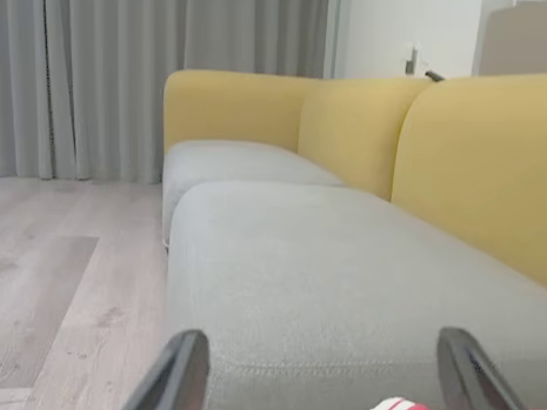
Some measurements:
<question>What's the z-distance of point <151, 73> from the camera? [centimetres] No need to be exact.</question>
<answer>349 centimetres</answer>
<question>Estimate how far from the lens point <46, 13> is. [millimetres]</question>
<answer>3352 millimetres</answer>
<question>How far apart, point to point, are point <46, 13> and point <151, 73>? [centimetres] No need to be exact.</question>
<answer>60 centimetres</answer>
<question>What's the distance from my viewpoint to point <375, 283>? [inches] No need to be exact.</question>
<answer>28 inches</answer>
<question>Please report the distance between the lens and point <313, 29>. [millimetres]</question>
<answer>3615 millimetres</answer>
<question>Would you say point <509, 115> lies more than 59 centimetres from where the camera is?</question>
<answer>Yes</answer>
